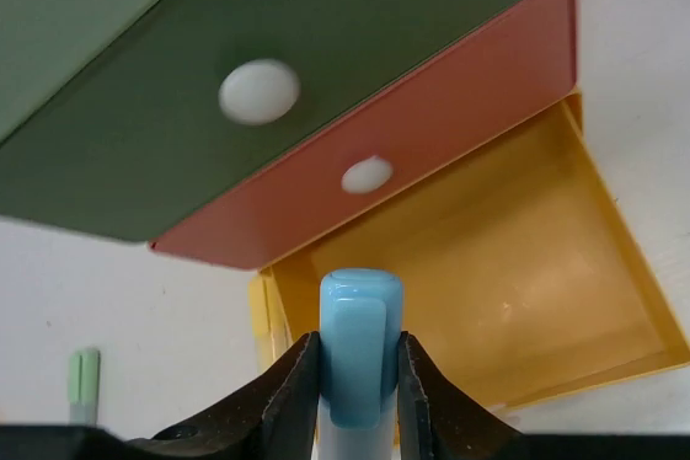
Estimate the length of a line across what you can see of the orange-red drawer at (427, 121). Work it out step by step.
Actual size ≈ 18.3 cm
Endpoints: (207, 261), (575, 28)
Size in pixels = √((575 - 207)² + (261 - 28)²) = 436 px
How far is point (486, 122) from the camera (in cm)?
20.4
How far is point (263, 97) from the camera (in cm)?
13.3
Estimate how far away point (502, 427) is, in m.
0.080
